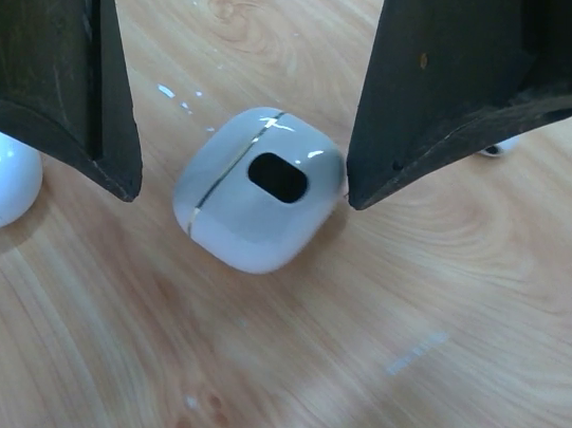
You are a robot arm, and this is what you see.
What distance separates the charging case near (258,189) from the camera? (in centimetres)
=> 13.3 centimetres.
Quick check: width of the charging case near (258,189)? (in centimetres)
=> 4.5 centimetres.
